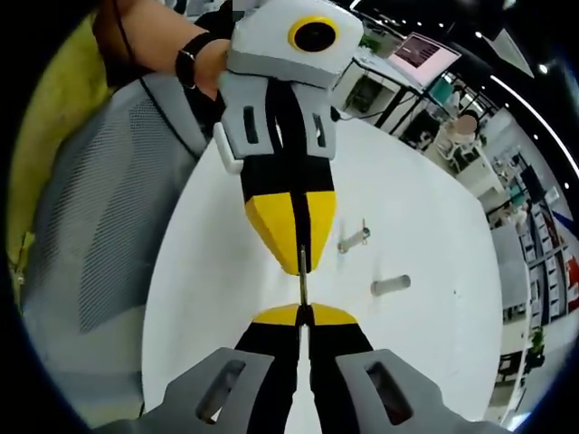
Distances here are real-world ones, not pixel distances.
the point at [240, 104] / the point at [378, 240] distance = 0.294 m
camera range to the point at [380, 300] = 0.258 m
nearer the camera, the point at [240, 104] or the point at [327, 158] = the point at [240, 104]
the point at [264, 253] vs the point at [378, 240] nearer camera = the point at [264, 253]
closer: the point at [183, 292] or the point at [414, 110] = the point at [183, 292]
